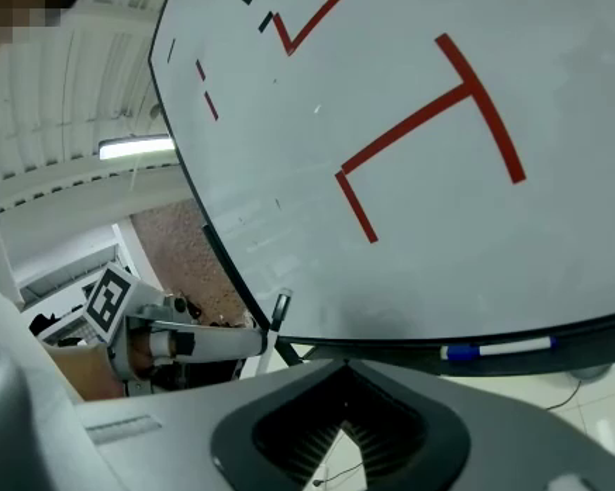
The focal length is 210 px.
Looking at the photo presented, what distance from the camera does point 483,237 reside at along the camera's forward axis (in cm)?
13.5

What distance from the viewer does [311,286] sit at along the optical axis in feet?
1.040

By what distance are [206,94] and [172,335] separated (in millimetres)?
368

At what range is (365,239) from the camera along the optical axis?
21.9 cm

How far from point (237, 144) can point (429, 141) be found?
0.886 feet

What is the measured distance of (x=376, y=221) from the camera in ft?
0.659

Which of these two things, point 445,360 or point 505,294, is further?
point 445,360

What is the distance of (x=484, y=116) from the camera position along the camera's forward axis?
104 millimetres

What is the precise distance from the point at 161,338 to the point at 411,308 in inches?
9.85

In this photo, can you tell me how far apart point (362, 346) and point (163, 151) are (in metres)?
2.888

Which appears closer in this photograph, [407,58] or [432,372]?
[407,58]

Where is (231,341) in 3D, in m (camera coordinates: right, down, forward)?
(-0.068, 0.082, 0.176)

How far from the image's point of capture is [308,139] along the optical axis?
217 millimetres

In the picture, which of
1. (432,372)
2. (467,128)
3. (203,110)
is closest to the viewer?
(467,128)

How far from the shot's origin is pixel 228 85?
0.270m

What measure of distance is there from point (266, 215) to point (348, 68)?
221 mm

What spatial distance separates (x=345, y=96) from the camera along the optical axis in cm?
17.1

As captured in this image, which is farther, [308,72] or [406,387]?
[308,72]

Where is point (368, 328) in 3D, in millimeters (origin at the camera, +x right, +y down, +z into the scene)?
(81, 115, 271)

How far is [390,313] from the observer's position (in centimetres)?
23.4

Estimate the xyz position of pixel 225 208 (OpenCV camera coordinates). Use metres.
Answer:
(-0.157, -0.069, 0.404)

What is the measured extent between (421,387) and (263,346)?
0.495 ft

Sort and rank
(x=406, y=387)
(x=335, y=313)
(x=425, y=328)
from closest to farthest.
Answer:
(x=406, y=387) < (x=425, y=328) < (x=335, y=313)
